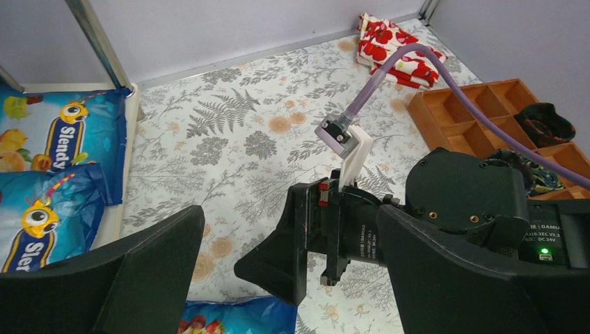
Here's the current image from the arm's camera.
Right now, the blue Slendy candy bag at pixel (52, 203) is 33.8 cm from the gripper tips.
The TCP must translate sideways to align with the silver leg at pixel (92, 34), by 26.8 cm to the left.
The fingertips would come level with the silver leg at pixel (92, 34) after a forward move of 30.7 cm.
